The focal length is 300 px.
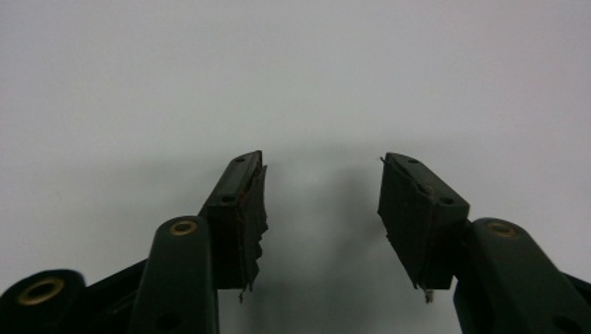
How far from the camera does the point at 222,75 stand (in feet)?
0.542

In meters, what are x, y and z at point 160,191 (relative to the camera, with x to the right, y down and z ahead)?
(-0.065, 0.012, 0.147)

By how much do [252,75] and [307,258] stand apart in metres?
0.100

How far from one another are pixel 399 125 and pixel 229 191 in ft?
0.359

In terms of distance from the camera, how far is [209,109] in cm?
15.9

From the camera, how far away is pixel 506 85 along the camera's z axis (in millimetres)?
166

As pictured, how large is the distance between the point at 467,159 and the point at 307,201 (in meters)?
0.085

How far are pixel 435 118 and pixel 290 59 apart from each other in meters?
0.085

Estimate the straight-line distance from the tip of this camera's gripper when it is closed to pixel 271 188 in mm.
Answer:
41

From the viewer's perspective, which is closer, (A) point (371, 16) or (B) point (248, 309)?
(B) point (248, 309)

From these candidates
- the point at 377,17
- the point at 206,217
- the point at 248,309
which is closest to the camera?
the point at 206,217

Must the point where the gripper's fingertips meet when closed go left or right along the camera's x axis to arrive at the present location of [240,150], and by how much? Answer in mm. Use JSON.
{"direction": "left", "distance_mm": 37}

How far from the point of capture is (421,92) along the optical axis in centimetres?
16.4

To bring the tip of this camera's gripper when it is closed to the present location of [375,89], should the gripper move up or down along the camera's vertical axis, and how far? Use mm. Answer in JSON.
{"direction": "up", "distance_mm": 50}

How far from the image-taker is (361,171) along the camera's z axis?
0.497 ft

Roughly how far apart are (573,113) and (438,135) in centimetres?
7.6

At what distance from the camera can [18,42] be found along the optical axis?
0.170 m

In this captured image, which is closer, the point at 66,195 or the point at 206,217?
the point at 206,217

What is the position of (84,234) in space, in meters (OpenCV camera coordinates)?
(-0.099, 0.031, 0.140)

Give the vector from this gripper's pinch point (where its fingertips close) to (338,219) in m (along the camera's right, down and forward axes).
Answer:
(0.011, 0.017, 0.032)

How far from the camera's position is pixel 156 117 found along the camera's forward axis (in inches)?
6.19

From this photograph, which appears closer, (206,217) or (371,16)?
(206,217)

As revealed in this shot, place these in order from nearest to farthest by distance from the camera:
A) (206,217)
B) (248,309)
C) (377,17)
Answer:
(206,217), (248,309), (377,17)

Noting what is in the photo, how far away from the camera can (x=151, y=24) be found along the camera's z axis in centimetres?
17.5

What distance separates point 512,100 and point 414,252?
132 mm

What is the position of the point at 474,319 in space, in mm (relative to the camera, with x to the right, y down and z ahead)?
(38, 32, 64)

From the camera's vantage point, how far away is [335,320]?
135 millimetres
